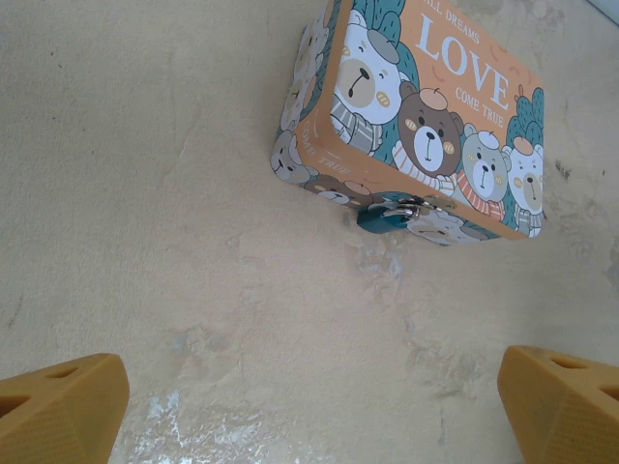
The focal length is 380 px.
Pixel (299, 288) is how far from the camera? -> The depth is 9.4 in.
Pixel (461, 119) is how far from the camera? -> The depth is 8.9 in.
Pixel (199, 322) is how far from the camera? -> The depth is 8.1 in.
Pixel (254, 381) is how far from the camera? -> The depth is 8.5 in.
